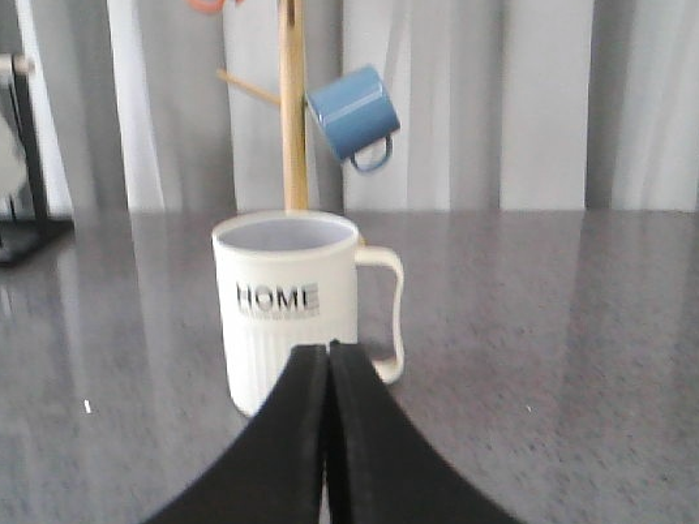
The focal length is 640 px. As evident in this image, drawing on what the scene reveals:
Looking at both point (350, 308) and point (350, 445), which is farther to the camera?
point (350, 308)

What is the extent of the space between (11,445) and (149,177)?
47.9 cm

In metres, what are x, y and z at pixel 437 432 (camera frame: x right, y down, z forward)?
(0.047, 0.092, 0.355)

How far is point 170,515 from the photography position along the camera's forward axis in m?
0.07

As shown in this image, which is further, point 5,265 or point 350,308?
point 5,265

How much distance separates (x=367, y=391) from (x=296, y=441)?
16mm

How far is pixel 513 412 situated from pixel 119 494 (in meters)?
0.21

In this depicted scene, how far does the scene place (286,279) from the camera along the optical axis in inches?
13.01

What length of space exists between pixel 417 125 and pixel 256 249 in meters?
0.39

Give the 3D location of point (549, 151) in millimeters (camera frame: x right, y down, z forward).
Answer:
(226, -125, 732)

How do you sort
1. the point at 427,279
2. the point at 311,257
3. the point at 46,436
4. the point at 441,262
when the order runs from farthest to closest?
the point at 441,262 → the point at 427,279 → the point at 46,436 → the point at 311,257

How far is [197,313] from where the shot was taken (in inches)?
19.65

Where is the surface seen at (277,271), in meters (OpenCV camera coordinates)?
(-0.037, 0.005, 0.329)

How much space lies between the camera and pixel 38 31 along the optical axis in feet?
2.32

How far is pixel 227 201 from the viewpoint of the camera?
2.633 feet

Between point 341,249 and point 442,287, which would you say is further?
point 442,287

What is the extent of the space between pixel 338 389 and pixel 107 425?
0.991 ft

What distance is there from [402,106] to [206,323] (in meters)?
0.37

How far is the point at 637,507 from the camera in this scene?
0.988 feet

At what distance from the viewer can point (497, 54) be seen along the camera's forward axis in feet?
2.35

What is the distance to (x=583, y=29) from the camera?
0.68 meters

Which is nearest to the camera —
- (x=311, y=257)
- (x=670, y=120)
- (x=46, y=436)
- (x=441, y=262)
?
(x=311, y=257)

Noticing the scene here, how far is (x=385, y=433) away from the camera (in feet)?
0.28
